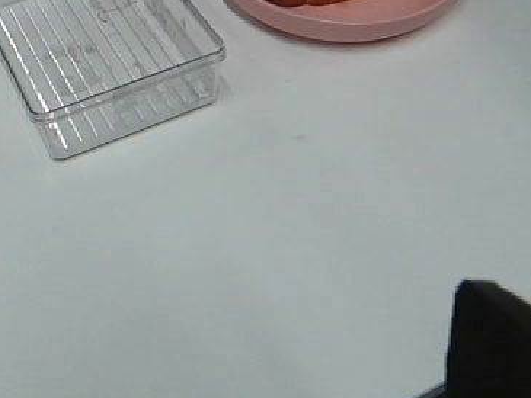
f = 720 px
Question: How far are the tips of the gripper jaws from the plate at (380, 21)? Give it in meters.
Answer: Estimated at 0.431 meters.

